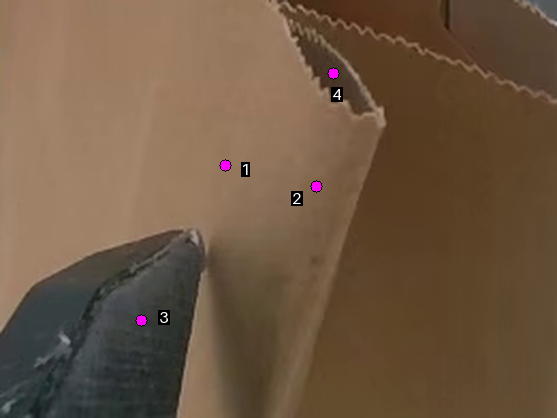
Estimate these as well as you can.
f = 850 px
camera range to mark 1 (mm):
106
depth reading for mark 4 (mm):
93
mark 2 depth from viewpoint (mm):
88
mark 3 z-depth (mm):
84
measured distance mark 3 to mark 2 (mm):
22
